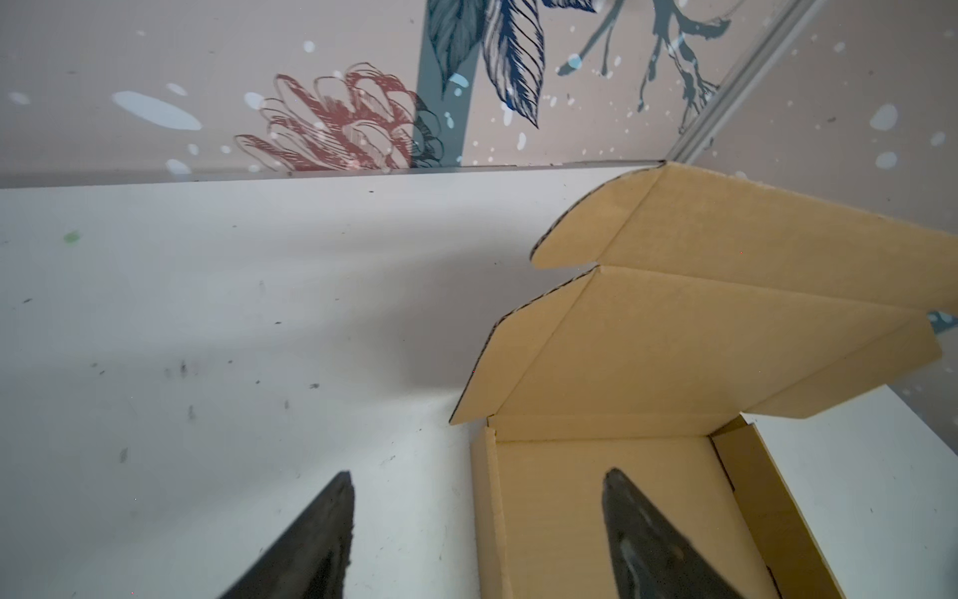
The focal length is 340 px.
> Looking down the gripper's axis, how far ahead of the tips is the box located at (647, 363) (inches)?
4.9 inches.
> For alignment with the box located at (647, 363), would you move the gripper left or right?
Right.
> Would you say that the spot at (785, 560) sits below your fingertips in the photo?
Yes.
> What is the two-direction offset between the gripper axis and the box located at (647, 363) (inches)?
4.7 inches right and 2.2 inches down.
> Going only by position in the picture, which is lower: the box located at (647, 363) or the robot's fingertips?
The robot's fingertips.
